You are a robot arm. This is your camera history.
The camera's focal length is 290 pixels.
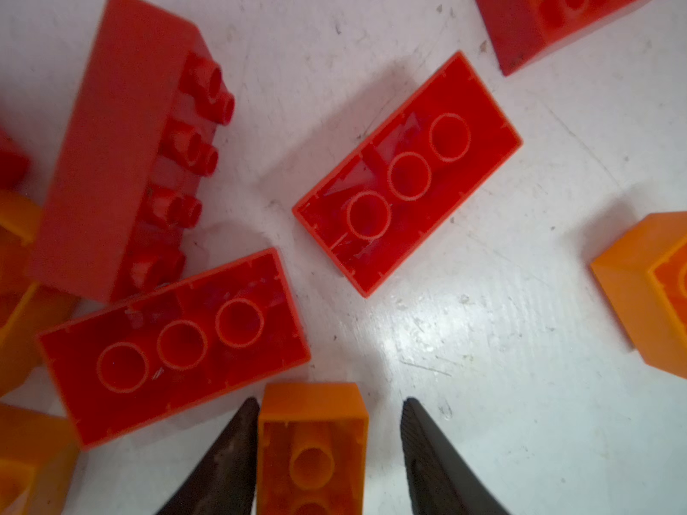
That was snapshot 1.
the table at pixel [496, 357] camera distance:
11.7 cm
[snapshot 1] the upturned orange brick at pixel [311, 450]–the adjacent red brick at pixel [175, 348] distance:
5.0 cm
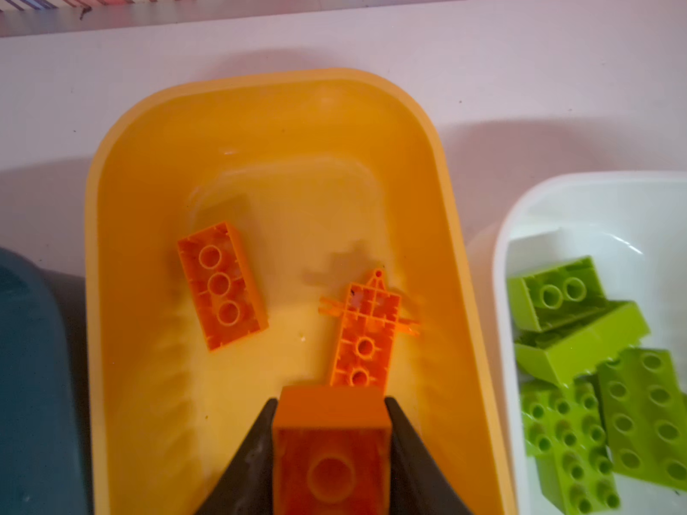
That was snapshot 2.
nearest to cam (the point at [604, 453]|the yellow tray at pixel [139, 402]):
The yellow tray at pixel [139, 402]
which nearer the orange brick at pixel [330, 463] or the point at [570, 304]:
The orange brick at pixel [330, 463]
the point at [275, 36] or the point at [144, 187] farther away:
The point at [275, 36]
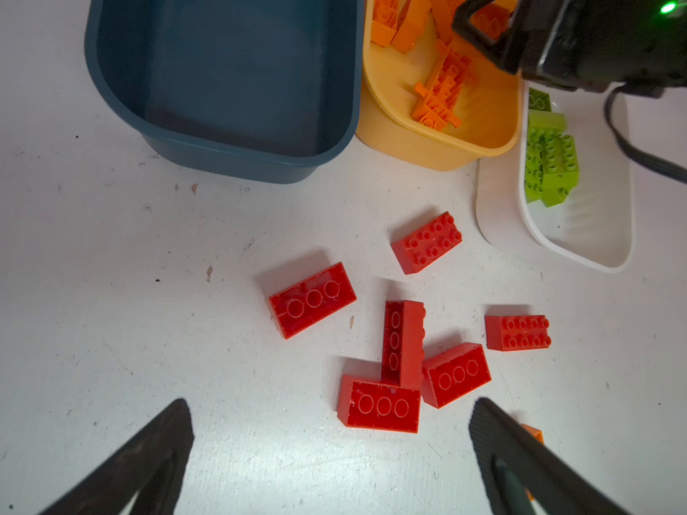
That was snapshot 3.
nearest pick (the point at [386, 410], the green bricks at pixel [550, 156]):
The point at [386, 410]
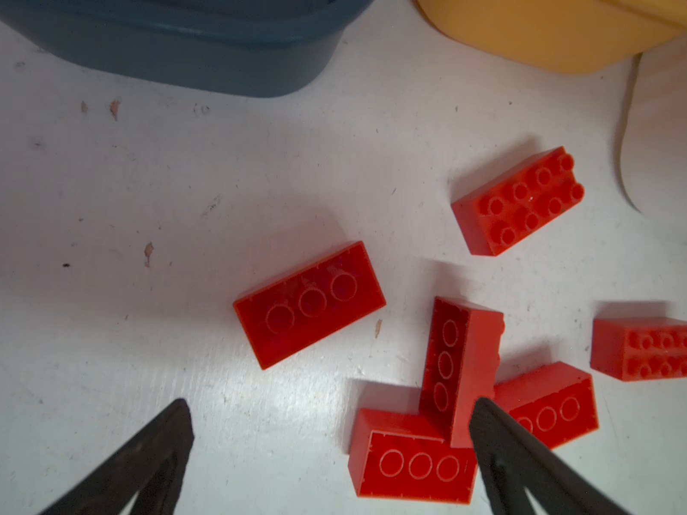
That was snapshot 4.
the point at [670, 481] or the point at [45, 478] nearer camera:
The point at [45, 478]
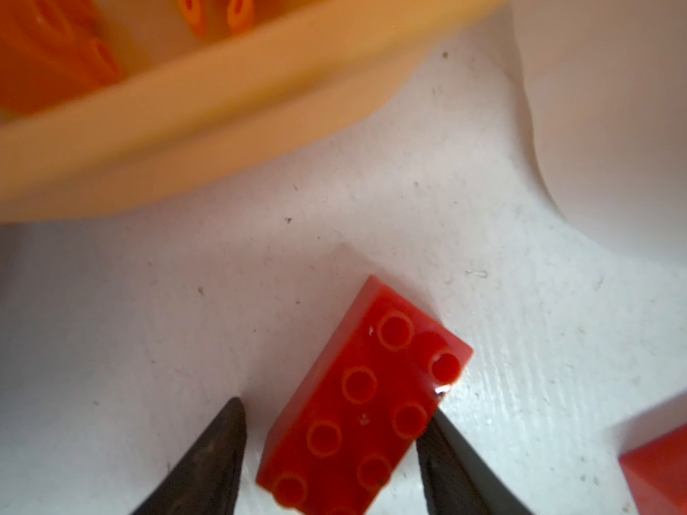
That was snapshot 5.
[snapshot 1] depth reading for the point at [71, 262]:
6.3 cm
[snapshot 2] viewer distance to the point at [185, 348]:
17.0 cm
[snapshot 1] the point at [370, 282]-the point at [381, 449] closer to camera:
The point at [370, 282]
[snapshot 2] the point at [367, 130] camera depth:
16.8 cm
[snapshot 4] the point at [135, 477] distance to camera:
7.1 cm
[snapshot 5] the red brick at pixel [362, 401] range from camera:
7.8 cm
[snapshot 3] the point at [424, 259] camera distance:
26.3 cm
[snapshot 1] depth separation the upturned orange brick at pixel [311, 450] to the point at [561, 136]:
2.6 cm
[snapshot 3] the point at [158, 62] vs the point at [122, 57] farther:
The point at [158, 62]
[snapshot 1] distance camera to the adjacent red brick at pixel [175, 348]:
7.8 cm
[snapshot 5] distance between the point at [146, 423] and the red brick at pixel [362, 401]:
7.5 cm
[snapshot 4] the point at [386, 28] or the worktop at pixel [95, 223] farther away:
The point at [386, 28]
